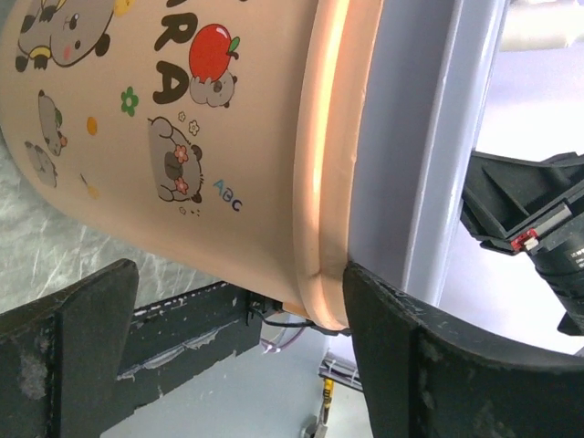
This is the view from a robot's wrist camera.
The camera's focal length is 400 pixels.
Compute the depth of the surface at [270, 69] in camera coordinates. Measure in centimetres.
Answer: 13.2 cm from the camera.
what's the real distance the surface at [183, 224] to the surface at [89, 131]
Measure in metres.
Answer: Around 0.065 m, point to point.
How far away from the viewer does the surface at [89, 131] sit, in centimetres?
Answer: 17.6 cm.
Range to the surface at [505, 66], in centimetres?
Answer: The camera is 74.2 cm from the surface at [505, 66].
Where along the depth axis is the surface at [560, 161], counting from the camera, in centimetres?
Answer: Maybe 31.4 cm.
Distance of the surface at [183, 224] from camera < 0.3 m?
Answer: Yes.
